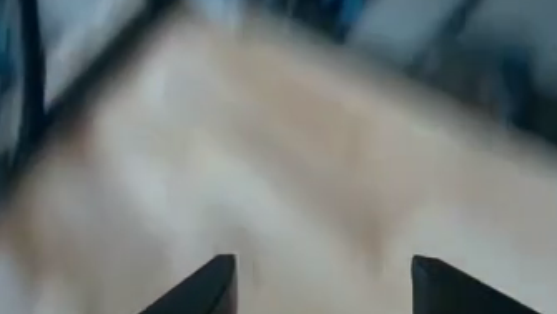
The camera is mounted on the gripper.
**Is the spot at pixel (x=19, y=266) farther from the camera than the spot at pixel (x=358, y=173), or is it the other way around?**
The spot at pixel (x=19, y=266).

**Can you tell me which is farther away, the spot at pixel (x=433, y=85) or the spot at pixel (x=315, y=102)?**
The spot at pixel (x=315, y=102).

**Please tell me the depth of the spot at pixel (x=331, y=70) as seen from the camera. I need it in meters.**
0.397m.

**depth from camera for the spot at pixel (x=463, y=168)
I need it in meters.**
0.287m.

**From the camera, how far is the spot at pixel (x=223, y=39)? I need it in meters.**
0.509m.

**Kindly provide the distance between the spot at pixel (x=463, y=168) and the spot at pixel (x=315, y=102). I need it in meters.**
0.130m.

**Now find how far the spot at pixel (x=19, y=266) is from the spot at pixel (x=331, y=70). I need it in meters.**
0.324m.

